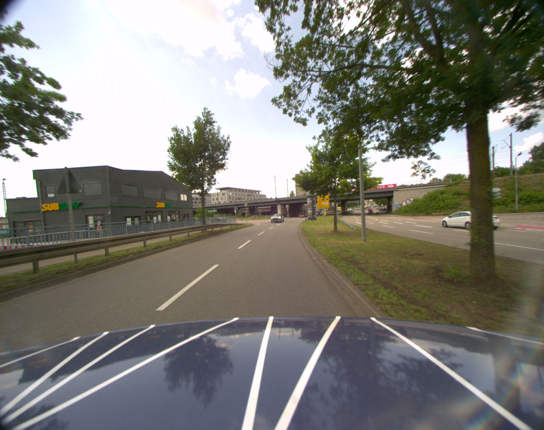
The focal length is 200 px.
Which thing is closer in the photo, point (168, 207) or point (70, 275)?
point (70, 275)

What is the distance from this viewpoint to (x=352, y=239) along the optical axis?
12.0 m

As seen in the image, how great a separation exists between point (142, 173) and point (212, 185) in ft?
42.8

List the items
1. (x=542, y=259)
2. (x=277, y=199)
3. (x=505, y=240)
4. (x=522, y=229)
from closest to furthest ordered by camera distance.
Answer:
(x=542, y=259) < (x=505, y=240) < (x=522, y=229) < (x=277, y=199)

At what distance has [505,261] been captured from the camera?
22.0 ft

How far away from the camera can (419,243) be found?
10.8 meters

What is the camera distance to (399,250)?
8.22 metres

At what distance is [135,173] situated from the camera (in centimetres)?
2291

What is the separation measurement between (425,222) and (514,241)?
55.7 feet

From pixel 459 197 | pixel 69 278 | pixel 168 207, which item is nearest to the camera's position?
pixel 69 278

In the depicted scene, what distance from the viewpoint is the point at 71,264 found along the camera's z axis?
277 inches

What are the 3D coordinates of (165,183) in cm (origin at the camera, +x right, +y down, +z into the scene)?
(-1538, -459, 2868)

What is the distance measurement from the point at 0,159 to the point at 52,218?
69.0ft

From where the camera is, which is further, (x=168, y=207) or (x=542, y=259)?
(x=168, y=207)

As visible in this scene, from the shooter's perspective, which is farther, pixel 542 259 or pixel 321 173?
pixel 321 173

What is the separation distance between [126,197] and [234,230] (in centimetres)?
1250

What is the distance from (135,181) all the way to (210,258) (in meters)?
20.9

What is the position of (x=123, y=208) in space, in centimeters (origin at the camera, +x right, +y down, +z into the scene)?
(-1559, -64, 2072)

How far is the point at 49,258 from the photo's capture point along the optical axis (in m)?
5.01

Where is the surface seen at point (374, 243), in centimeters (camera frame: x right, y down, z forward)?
(523, 145, 1004)

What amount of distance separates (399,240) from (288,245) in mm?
6099

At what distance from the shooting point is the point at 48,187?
1940 centimetres

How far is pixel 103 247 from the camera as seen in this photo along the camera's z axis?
656 cm
